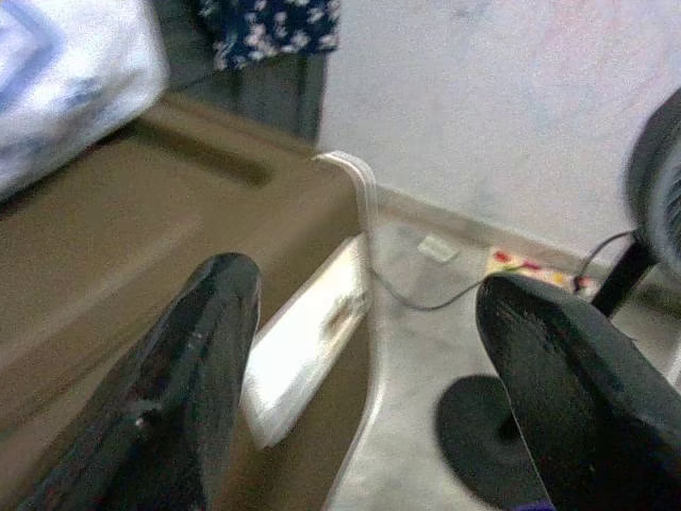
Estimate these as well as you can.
Looking at this photo, what's the depth of the spot at pixel [361, 305], in cm? Digits only.
26.4
Looking at this photo, what's the depth of the white power strip at pixel [309, 341], in cm? Digits only.
20.9
Looking at this photo, what's the depth of the spot at pixel [144, 244], in cm? Digits only.
19.3
Looking at this photo, what's the depth of the spot at pixel [154, 258], in cm? Digits only.
18.6
Looking at this photo, what's the depth of the spot at pixel [54, 185], in cm? Digits only.
21.4
Looking at this photo, what's the depth of the spot at pixel [632, 286], in cm? Digits only.
58.8
In this picture, how far from the camera is the spot at pixel [262, 349], in cm? Digits only.
17.4
Looking at this photo, what's the depth of the spot at pixel [336, 330], in cm? Digits only.
23.6
